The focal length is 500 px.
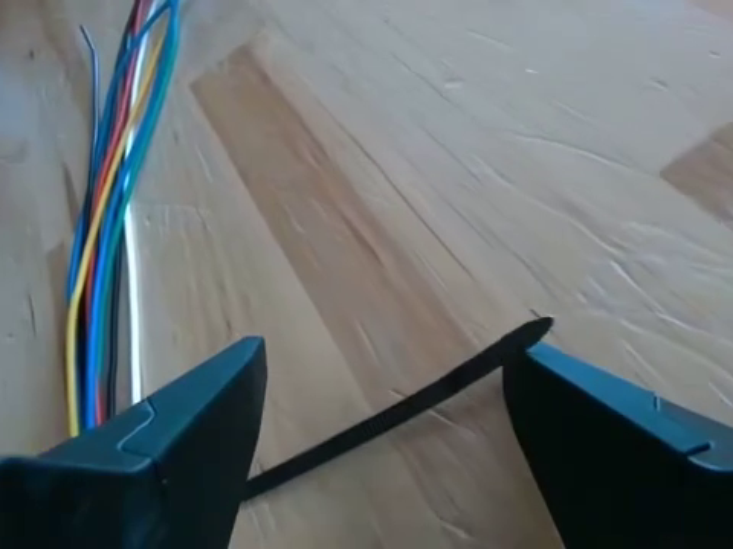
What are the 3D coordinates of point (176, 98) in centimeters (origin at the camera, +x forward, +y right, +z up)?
(18.5, -7.3, 6.7)

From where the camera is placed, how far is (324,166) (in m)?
0.14

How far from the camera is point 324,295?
12.6cm

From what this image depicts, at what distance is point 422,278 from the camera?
0.12m

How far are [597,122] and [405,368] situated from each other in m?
0.07

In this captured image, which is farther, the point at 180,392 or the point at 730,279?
the point at 730,279

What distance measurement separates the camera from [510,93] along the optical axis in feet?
0.43

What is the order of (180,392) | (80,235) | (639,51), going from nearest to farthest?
(180,392), (639,51), (80,235)

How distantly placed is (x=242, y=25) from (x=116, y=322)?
0.401 ft

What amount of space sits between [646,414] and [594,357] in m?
0.03

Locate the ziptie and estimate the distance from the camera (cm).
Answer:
[419, 404], 10.6 cm

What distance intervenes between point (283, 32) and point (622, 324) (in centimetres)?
14.9

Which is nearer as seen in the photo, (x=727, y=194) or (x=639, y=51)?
(x=727, y=194)

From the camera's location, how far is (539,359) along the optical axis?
0.09 metres

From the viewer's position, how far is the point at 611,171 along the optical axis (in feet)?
0.37

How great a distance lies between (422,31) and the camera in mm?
152

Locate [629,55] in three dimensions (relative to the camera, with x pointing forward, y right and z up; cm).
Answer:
(12.3, 6.4, 5.3)

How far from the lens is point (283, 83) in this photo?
16.6cm
